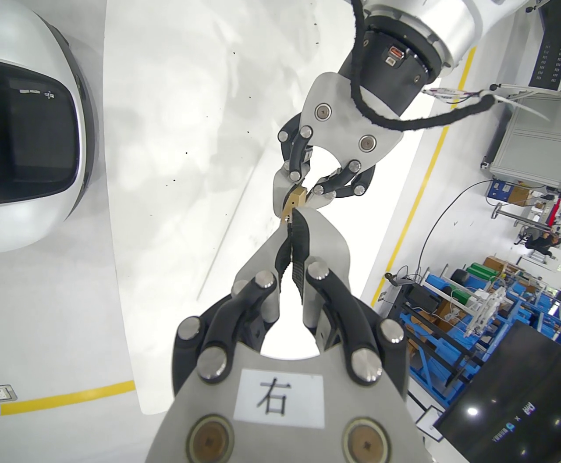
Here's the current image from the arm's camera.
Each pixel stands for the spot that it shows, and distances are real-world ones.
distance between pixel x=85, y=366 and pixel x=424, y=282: 140.0 inches
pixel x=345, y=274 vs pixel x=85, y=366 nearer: Pixel x=345, y=274
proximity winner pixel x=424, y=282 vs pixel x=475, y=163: Pixel x=475, y=163
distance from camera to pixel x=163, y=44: 8.6 inches
